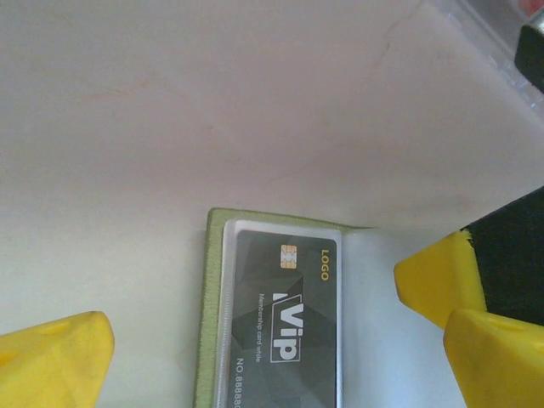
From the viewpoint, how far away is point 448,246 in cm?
9.7

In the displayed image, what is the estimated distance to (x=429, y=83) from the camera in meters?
0.238

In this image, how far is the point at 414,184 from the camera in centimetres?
21.4

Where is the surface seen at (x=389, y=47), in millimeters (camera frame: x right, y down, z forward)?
(83, -111, 236)

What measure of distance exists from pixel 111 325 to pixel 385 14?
0.266 meters

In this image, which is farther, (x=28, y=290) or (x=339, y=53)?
(x=339, y=53)

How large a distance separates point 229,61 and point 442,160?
0.504 ft

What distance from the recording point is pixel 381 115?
220 millimetres

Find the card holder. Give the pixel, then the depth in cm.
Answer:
(205, 324), 14.8 cm

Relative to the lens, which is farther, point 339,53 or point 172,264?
point 339,53

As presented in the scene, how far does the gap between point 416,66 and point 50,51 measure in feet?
0.755

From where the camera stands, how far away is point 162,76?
18.5cm

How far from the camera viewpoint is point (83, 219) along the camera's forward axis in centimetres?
15.7

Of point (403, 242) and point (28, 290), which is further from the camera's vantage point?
point (403, 242)

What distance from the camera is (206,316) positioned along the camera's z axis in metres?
0.149

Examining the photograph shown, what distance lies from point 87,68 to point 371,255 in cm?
18.1

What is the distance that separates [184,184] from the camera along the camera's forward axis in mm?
174

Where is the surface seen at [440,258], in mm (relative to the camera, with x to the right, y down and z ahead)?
(50, 17, 100)
